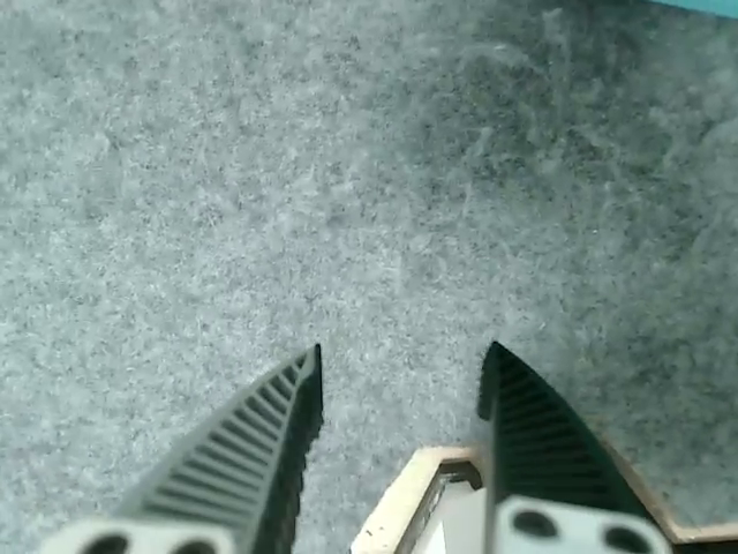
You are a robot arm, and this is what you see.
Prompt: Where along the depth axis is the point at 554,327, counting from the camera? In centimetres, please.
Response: 19.7 cm

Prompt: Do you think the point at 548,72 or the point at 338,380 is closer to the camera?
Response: The point at 548,72

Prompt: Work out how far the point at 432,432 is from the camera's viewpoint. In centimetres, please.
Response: 21.2 cm

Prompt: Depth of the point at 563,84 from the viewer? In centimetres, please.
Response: 17.4 cm

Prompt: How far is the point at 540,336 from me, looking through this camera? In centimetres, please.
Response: 19.8 cm

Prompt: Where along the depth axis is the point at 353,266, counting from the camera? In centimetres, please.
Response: 19.6 cm

